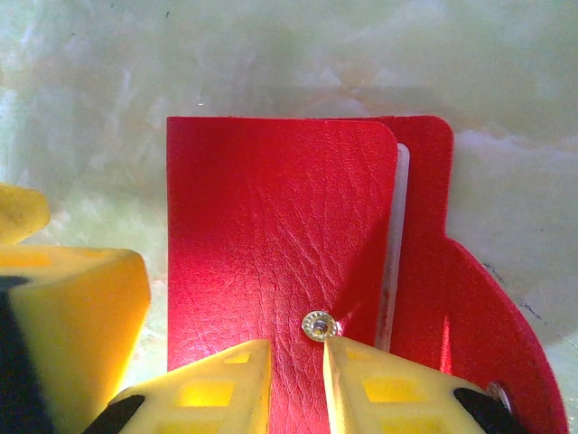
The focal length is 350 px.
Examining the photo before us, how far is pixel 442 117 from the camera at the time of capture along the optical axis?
3.48 inches

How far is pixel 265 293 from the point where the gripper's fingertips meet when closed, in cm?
1.9

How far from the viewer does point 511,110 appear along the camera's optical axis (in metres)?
0.08

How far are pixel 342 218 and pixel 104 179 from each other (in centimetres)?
10.7

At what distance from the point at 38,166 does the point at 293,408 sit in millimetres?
155

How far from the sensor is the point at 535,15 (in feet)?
0.26

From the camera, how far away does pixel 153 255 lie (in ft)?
0.45

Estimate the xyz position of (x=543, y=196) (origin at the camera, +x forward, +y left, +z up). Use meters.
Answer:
(0.081, -0.059, 0.005)

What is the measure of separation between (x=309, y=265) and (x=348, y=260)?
0.41 inches

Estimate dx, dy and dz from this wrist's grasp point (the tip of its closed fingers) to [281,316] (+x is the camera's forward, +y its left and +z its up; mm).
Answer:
(5, 5, 9)

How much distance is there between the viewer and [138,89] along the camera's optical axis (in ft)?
0.43

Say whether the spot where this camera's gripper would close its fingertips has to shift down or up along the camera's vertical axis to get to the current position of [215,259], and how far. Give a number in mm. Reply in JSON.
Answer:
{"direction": "up", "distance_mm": 24}

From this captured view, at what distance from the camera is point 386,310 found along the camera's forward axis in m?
0.09

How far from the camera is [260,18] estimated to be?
106 mm

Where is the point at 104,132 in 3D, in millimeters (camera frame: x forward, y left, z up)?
(141, 76, 34)

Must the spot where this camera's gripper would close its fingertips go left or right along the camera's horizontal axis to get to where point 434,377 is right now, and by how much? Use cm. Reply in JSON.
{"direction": "right", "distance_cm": 2.6}

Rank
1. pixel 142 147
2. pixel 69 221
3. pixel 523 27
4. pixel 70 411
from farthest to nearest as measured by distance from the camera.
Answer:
pixel 69 221 → pixel 142 147 → pixel 523 27 → pixel 70 411

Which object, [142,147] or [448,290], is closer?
[448,290]

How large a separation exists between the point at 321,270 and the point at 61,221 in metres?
0.13

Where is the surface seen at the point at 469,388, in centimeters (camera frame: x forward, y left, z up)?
(6.4, -3.3, -3.1)

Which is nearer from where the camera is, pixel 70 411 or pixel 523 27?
pixel 70 411

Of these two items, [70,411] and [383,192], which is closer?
[70,411]

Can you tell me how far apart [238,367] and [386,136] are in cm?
6.1

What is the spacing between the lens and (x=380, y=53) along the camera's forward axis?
0.305ft

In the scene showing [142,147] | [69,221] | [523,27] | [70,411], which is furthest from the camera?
[69,221]

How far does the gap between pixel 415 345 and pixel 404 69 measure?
0.07m

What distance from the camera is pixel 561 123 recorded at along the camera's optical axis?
7.8 centimetres
